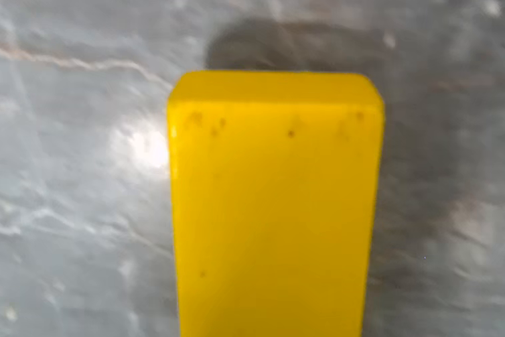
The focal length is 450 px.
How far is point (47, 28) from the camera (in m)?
0.077
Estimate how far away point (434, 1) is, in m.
0.069
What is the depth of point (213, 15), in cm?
7.3
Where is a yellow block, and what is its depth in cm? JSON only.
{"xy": [274, 137], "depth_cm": 6.1}
